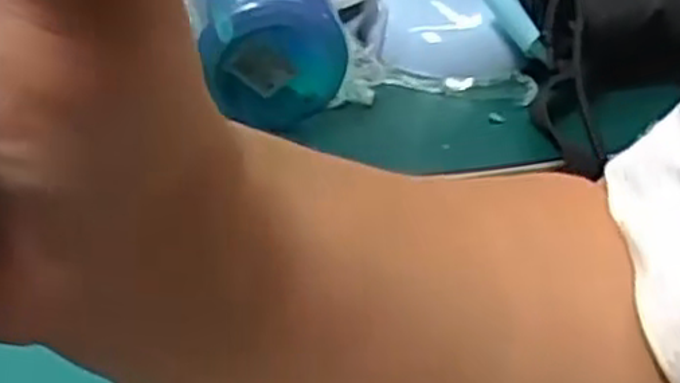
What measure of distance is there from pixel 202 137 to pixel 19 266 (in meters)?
0.041

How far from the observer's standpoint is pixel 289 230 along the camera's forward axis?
0.607 ft

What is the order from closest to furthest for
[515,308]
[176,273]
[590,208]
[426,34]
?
[176,273]
[515,308]
[590,208]
[426,34]

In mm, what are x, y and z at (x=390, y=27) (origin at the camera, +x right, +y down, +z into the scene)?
(34, -113, 620)

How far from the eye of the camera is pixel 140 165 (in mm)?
153

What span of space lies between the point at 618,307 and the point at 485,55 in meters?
0.381

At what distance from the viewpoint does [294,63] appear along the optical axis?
0.497 meters

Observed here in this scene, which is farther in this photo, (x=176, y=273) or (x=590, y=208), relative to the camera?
(x=590, y=208)

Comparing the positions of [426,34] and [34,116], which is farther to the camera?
[426,34]

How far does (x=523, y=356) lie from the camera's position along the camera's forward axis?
22.0 cm

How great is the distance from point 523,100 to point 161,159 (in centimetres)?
43.3

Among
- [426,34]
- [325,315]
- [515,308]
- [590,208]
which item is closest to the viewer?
[325,315]

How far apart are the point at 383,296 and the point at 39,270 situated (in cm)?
7.5

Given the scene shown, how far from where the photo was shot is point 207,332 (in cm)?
18.4

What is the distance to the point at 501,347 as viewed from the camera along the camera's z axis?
218 millimetres

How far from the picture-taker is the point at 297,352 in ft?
0.635

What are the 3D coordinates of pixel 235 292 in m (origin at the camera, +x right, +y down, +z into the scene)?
(-0.021, 0.020, 0.180)

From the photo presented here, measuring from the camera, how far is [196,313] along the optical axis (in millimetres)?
180

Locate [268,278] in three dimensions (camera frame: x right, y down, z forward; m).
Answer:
(-0.014, 0.017, 0.181)

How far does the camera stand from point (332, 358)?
0.650 ft

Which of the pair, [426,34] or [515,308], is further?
[426,34]

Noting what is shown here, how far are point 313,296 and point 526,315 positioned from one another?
59 mm

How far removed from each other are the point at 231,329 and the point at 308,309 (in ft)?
0.053
